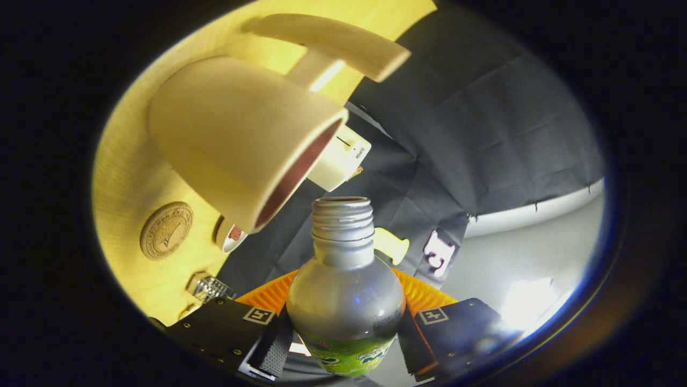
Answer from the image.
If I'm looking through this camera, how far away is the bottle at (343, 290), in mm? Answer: 69 mm from the camera.
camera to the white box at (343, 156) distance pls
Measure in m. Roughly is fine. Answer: I'd estimate 0.36 m.
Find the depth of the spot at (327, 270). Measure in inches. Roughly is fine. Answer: 3 in.
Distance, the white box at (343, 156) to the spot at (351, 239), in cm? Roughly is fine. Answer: I'd say 31 cm.
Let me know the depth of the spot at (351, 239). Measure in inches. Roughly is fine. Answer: Close to 3 in.
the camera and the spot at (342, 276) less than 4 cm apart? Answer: no
